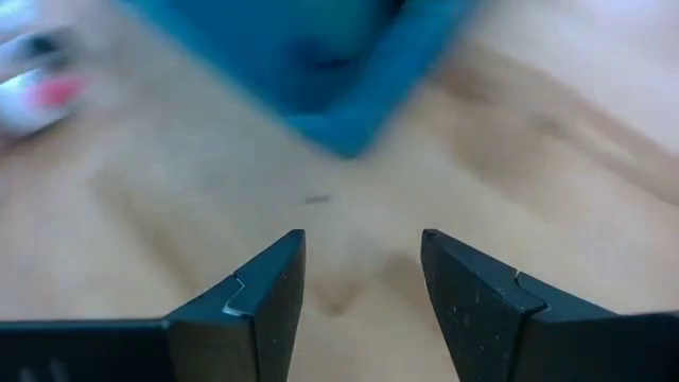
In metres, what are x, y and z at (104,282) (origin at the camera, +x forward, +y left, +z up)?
(0.175, 0.121, -0.047)

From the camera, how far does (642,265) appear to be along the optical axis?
0.133 meters

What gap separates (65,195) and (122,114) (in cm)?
5.6

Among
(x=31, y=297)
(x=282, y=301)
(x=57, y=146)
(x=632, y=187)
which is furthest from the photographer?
(x=57, y=146)

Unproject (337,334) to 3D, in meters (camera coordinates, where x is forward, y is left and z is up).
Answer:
(0.148, 0.001, -0.062)

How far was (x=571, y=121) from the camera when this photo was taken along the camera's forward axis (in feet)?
0.497

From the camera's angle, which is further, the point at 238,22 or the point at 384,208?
the point at 238,22

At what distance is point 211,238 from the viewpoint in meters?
0.170

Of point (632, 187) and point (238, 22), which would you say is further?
point (238, 22)

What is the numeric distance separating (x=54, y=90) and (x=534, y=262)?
10.49 inches

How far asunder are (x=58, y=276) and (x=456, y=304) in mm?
204

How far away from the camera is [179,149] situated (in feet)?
0.608

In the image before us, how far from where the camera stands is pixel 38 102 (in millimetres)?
192

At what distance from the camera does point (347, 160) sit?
0.166 meters

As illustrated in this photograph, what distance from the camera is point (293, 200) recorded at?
6.56 inches

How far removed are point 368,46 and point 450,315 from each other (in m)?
0.142

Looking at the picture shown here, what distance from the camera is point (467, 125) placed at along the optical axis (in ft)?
0.524
